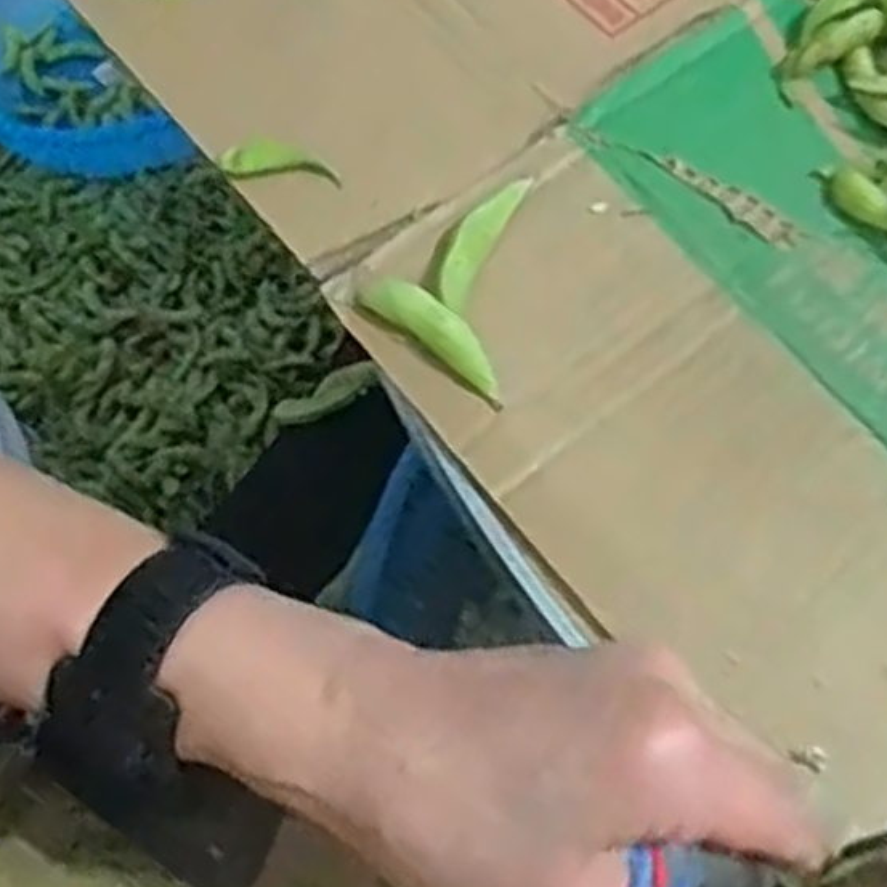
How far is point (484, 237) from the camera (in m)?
0.42
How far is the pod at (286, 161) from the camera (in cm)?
44.3
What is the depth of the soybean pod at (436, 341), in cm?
41.0
